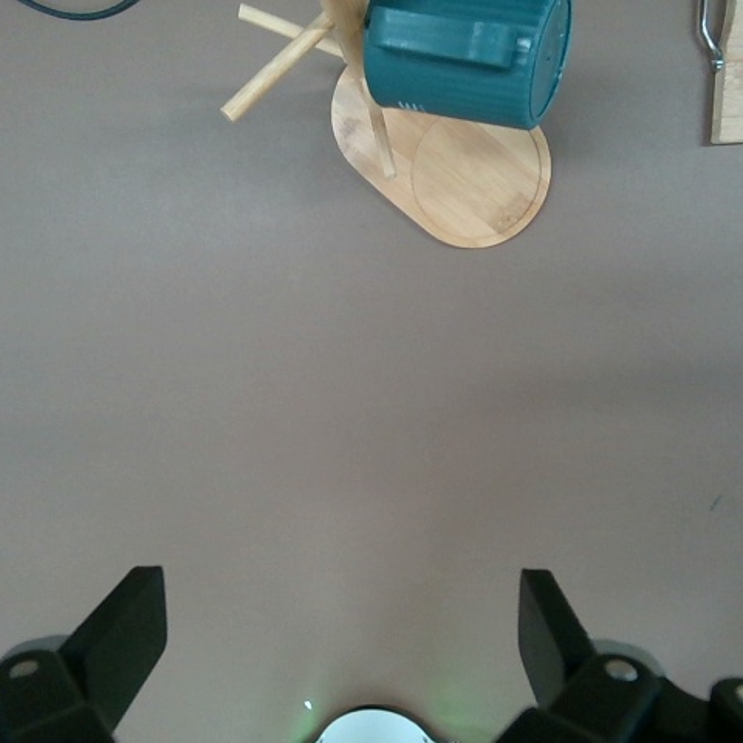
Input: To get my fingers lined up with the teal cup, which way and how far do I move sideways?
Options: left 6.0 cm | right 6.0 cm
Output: right 6.0 cm
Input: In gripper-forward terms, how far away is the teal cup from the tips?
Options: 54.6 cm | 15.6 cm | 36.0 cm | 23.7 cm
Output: 15.6 cm
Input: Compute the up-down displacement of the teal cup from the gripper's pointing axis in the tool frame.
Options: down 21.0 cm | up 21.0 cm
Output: up 21.0 cm
